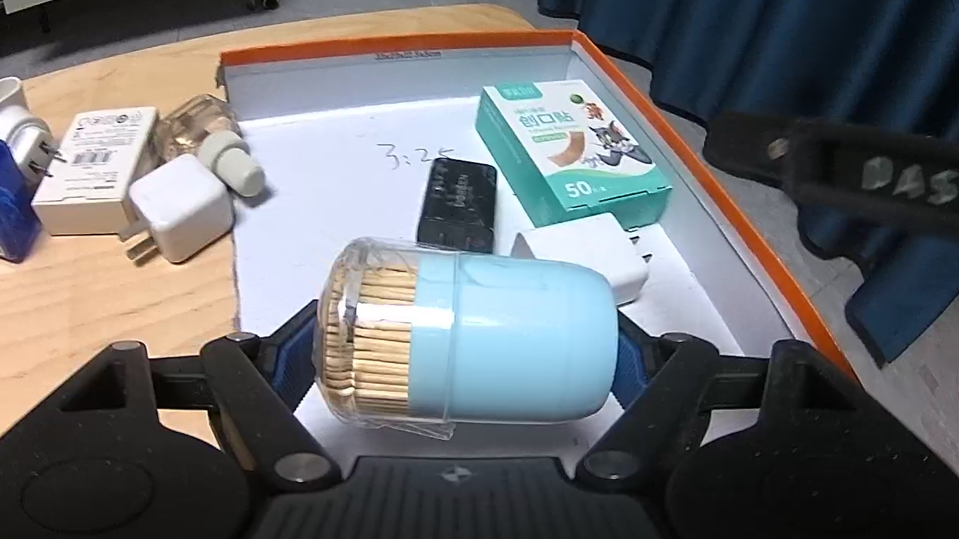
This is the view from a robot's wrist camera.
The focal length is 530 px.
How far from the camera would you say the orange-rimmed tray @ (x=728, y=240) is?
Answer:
Estimated at 8.8 in.
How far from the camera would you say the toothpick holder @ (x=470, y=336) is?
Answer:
Estimated at 4.3 in.
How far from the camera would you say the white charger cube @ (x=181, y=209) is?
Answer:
Estimated at 8.1 in.
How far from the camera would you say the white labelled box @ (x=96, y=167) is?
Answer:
Estimated at 8.5 in.
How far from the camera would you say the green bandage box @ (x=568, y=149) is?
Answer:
Estimated at 10.1 in.
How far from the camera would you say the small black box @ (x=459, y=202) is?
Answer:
Estimated at 9.2 in.
